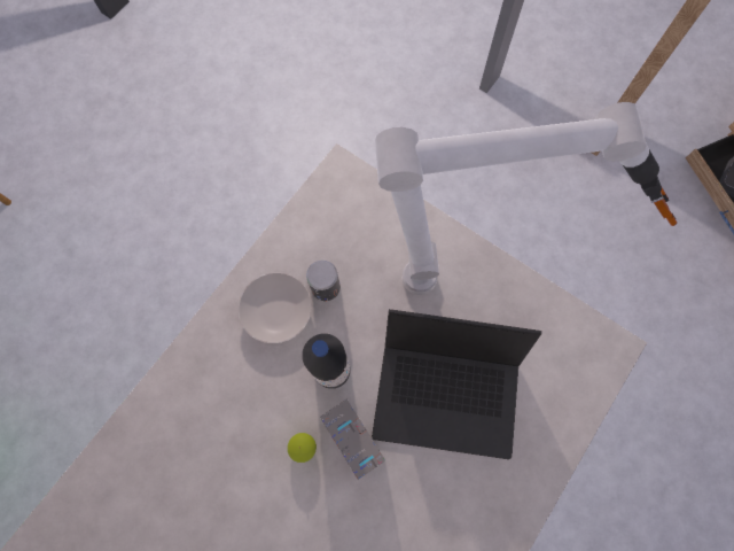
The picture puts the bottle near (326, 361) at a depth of 3.7ft.
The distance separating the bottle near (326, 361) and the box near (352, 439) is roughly 0.8ft.
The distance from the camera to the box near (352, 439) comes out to 4.2ft.
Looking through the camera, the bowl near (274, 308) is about 4.8ft away.
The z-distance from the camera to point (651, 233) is 7.6ft.
